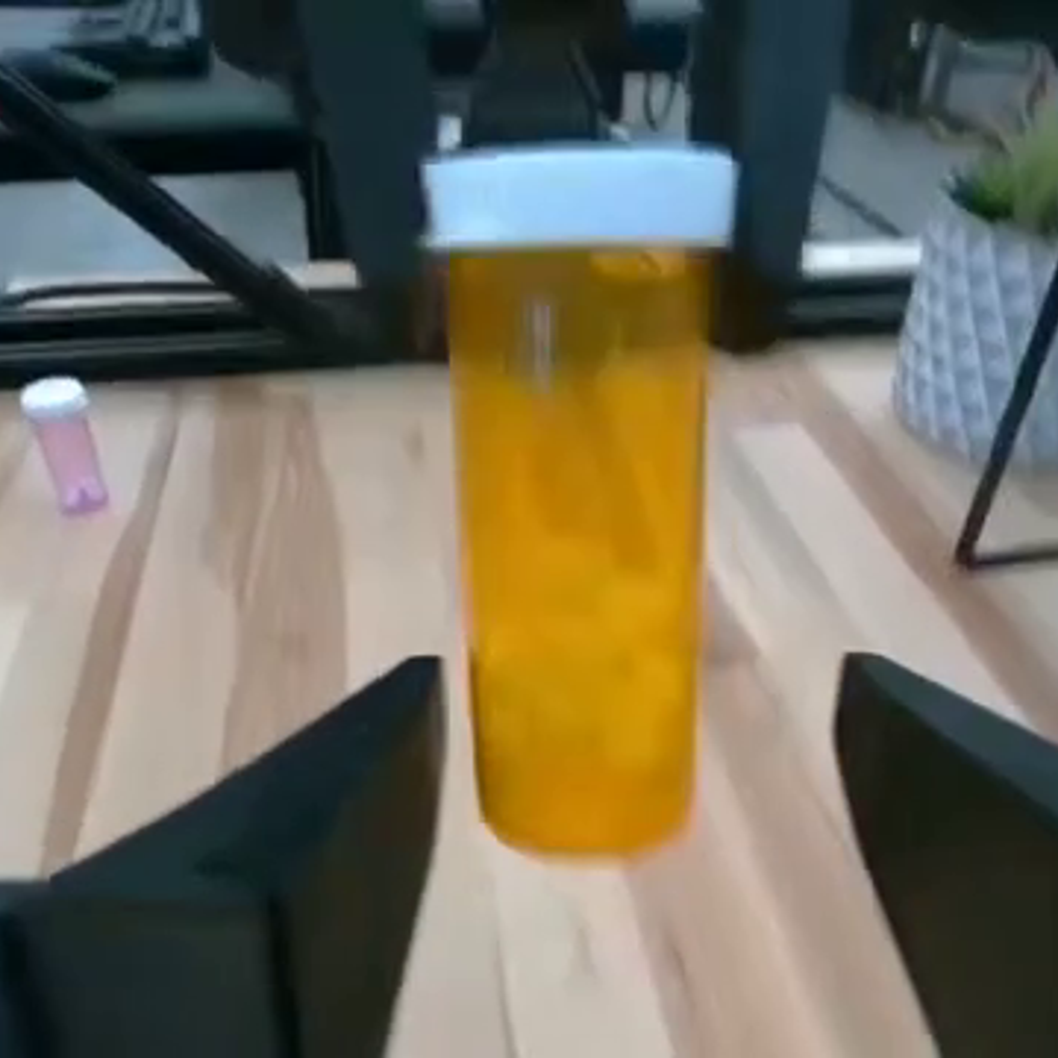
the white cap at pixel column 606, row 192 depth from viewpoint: 3.2 inches.
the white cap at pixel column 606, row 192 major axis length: 1.0 inches.
